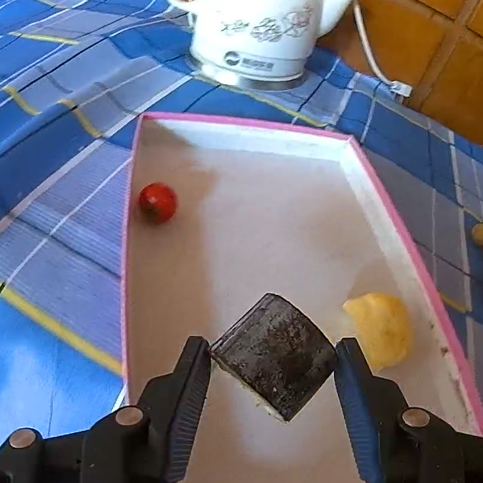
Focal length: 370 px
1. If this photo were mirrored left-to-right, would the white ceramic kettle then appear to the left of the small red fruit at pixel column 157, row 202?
yes
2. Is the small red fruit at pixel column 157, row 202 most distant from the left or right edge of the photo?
right
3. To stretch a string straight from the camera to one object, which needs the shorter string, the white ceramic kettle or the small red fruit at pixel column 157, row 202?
the small red fruit
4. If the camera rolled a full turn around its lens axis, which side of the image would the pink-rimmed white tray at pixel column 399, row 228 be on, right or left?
right
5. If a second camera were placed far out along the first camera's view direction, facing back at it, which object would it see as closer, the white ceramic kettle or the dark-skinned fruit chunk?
the white ceramic kettle
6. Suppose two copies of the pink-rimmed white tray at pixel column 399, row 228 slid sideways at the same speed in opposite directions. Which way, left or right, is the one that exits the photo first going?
right
